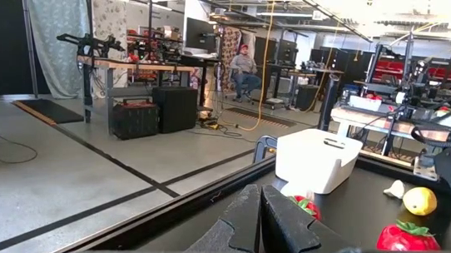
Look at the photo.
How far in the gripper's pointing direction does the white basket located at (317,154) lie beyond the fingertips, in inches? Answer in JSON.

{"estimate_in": 15.6}

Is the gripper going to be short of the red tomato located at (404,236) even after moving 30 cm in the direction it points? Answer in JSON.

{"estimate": false}

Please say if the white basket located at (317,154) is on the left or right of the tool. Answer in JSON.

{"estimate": "right"}

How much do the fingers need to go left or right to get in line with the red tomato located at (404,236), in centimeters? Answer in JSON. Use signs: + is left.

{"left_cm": -19.4}

